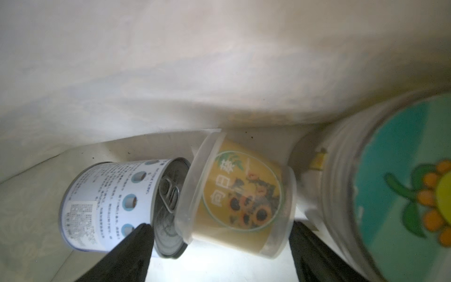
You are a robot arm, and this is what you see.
1. What move do the gripper fingers need, in their own frame, to reach the white printed label at (107, 202)?
(A) left: 7.6 cm, up: 0.7 cm, forward: 1.3 cm
(B) right: 7.6 cm, up: 0.7 cm, forward: 1.3 cm
(A)
